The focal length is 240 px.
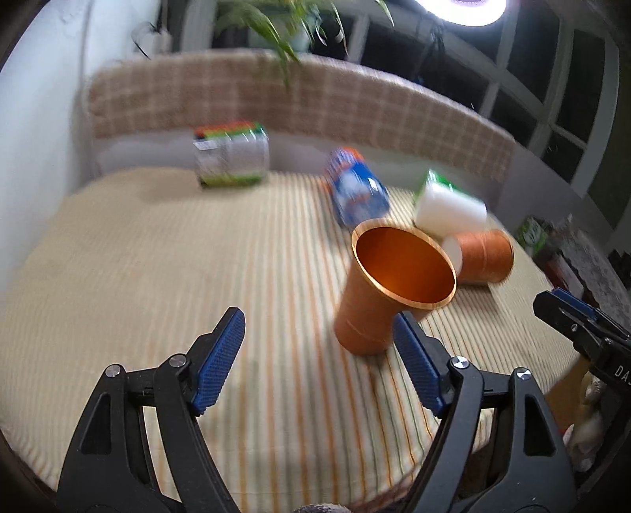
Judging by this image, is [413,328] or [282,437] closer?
[413,328]

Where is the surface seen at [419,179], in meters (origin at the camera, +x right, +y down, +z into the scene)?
(0.218, -0.149, 0.465)

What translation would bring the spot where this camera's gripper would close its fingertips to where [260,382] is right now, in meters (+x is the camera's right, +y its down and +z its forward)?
(-0.038, 0.058, 0.018)

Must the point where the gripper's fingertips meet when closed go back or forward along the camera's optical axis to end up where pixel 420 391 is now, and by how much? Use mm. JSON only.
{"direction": "back", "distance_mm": 57}

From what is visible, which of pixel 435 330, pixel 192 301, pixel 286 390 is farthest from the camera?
pixel 435 330

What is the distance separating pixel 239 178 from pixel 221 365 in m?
0.28

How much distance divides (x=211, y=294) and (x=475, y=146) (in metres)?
0.56

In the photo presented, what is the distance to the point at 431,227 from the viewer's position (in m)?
0.32

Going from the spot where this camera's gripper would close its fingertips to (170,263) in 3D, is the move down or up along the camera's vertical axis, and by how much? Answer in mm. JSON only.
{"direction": "up", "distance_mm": 22}

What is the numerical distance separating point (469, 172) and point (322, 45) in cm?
89.5

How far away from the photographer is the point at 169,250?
0.21 meters

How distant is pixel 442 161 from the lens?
0.44 m

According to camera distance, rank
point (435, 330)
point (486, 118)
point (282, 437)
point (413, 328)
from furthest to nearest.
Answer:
point (486, 118) → point (435, 330) → point (282, 437) → point (413, 328)

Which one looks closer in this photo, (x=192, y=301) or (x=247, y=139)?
(x=192, y=301)

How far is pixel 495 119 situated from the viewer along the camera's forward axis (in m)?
1.08

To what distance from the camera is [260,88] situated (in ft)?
1.02

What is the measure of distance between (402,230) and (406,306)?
0.220ft

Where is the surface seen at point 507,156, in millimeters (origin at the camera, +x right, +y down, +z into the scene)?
(478, -235, 433)

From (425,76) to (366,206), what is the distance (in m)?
1.22

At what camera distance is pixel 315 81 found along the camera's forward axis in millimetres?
315

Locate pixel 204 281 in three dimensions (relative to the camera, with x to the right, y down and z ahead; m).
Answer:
(-0.101, 0.028, 0.200)

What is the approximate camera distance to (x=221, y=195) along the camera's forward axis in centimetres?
30.2

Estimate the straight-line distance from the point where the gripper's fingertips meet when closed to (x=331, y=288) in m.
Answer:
0.10

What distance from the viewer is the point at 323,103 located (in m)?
0.34

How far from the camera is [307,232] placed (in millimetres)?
279

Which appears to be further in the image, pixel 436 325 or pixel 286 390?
pixel 436 325

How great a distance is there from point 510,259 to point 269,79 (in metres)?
0.42
